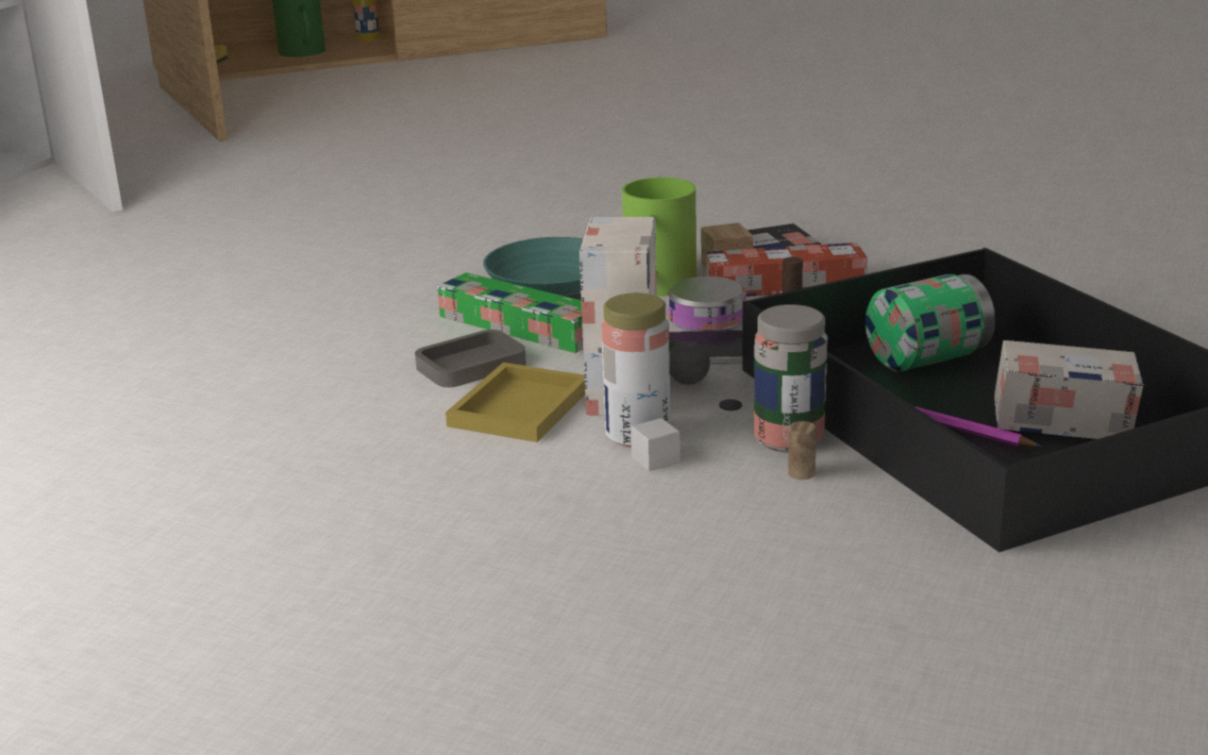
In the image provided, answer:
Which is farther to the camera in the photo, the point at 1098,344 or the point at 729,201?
the point at 729,201

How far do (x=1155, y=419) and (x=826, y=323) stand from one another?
1.096ft

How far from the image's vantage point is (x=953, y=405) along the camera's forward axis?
1434mm

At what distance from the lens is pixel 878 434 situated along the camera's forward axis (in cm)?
132.4

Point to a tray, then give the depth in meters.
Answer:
(468, 358), 1.572 meters

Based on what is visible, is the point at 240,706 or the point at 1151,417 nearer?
the point at 240,706

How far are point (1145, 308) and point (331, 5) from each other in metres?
1.855

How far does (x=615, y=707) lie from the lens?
1.037m

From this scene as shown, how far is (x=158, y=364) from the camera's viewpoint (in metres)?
1.592

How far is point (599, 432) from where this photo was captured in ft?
4.639

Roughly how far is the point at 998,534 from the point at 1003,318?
1.514ft

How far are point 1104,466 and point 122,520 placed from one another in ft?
2.690

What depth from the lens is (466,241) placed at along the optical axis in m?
1.910

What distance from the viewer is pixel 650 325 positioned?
1.332 metres

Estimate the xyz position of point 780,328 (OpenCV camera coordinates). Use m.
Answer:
(0.153, -0.042, 1.314)

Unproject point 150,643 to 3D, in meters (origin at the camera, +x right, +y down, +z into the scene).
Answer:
(-0.337, 0.198, 1.126)

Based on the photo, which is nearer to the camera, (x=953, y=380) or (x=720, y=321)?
(x=953, y=380)

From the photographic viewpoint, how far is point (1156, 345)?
4.618 ft
